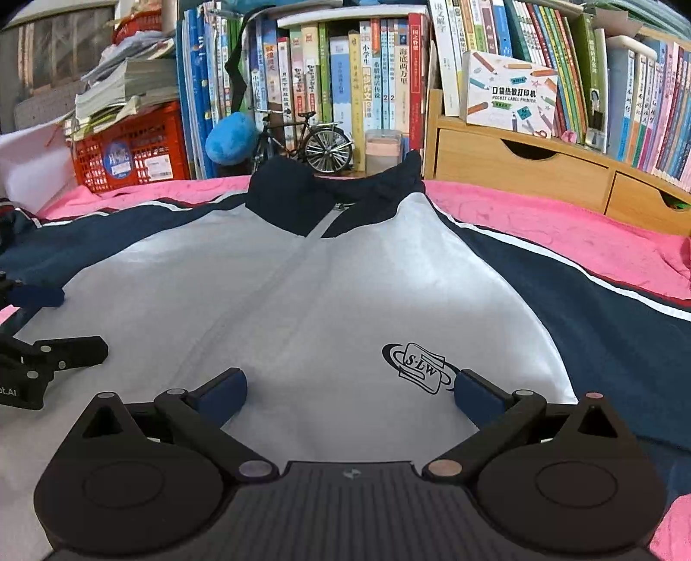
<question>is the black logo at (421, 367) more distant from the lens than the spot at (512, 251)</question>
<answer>No.</answer>
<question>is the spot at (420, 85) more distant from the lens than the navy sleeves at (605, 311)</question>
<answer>Yes.</answer>
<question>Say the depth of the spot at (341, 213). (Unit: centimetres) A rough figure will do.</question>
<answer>Approximately 29 centimetres.</answer>
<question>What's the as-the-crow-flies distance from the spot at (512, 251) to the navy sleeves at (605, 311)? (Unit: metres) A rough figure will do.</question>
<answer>Approximately 0.08 metres.</answer>
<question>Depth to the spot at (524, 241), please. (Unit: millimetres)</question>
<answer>Approximately 232 millimetres.</answer>
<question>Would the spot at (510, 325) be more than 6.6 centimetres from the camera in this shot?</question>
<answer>Yes.</answer>
